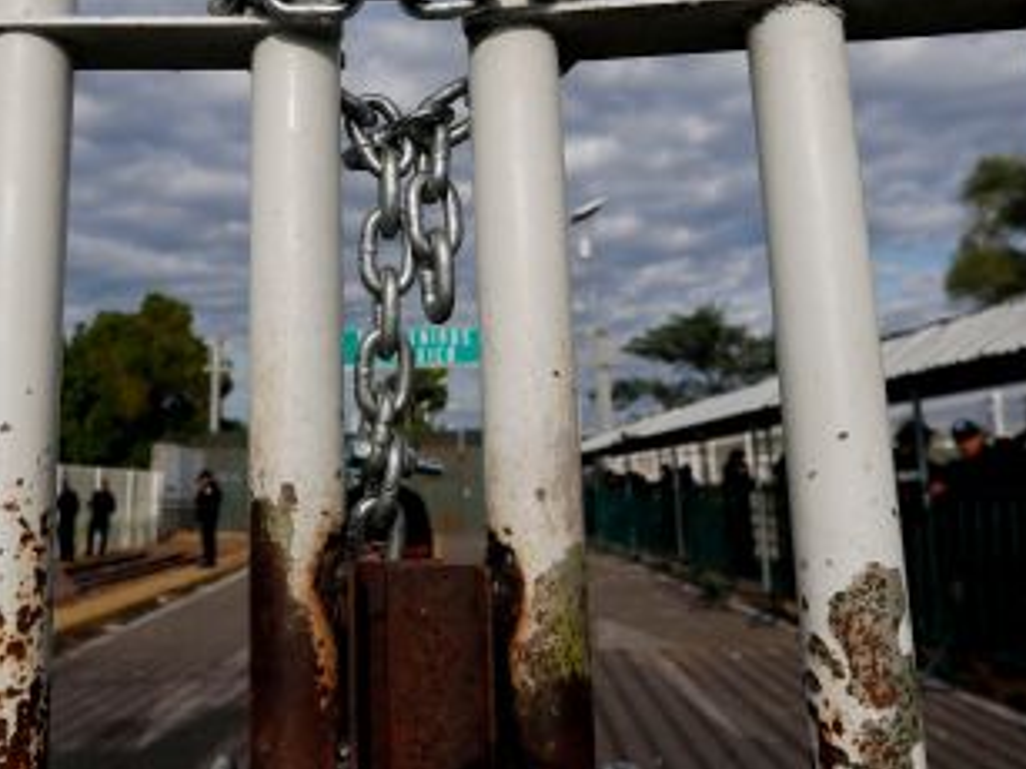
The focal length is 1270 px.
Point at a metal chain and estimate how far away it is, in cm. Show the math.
Position in the image: (389, 282)
Edge pixels: (389, 556), (416, 105)
Apparent size = sqrt((416 - 389)^2 + (556 - 105)^2) = 452 px
Real size: about 26.0 cm
Depth = focal length * real size / apparent size = 1270 * 26.0 / 452 = 73.1 cm
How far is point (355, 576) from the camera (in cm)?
70.9
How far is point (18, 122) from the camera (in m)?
0.728
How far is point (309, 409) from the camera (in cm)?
71.5
